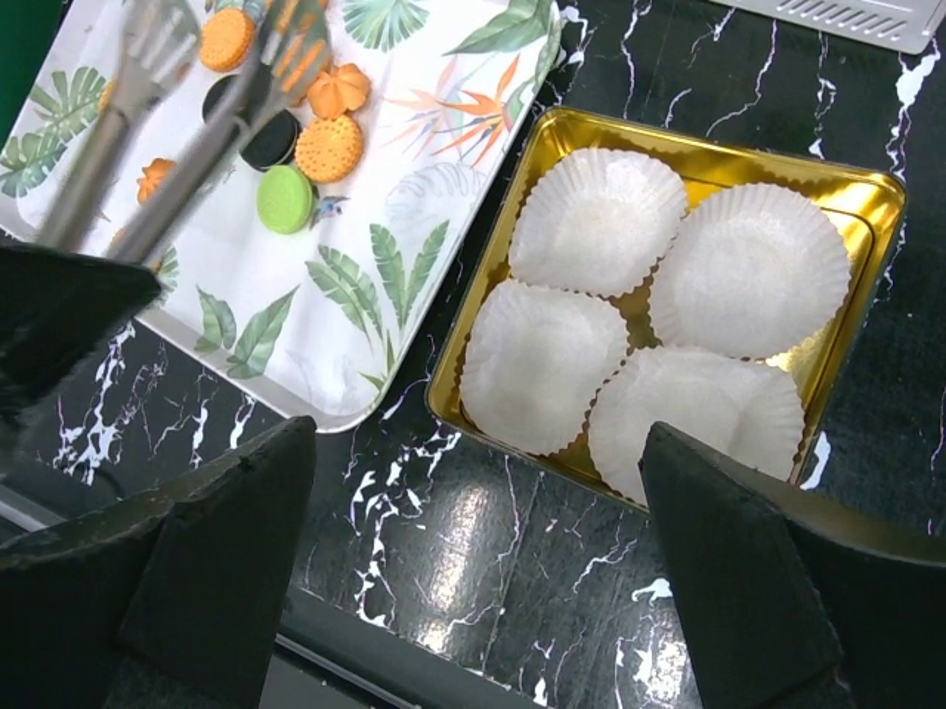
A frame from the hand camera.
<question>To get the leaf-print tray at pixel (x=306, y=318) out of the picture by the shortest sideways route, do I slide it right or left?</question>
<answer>left</answer>
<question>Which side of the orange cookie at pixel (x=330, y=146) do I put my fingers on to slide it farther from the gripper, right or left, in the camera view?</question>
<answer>right</answer>
